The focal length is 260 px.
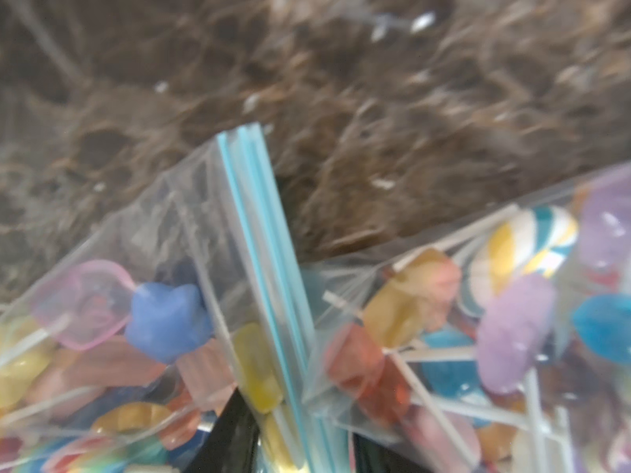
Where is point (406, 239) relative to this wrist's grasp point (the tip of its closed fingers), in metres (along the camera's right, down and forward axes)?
(0.030, -0.050, -0.018)

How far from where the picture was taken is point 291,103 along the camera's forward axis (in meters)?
0.062

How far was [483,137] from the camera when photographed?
0.220 ft

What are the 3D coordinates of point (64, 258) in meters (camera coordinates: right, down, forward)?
(-0.073, 0.006, 0.074)

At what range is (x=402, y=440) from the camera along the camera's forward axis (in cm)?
6.7

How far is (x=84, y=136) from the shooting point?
0.203 ft

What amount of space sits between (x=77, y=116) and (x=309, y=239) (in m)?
0.063

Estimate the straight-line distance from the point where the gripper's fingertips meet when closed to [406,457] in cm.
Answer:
4.2

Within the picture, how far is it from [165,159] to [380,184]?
5.5cm

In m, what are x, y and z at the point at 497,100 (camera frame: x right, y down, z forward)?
(0.042, -0.030, 0.064)

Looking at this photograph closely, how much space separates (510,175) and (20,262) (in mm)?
139

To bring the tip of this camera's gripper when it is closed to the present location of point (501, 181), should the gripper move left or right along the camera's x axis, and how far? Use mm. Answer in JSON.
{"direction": "right", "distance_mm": 53}

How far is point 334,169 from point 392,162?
0.015 meters

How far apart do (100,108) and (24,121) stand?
1.9 centimetres

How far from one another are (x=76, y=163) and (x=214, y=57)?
0.043m

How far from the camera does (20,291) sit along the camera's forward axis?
0.077m

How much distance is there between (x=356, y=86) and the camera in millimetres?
61

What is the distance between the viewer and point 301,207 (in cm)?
7.1

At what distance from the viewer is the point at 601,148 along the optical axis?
70 millimetres

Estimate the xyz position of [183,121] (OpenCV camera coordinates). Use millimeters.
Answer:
(-31, -26, 62)

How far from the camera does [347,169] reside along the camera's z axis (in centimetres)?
6.8
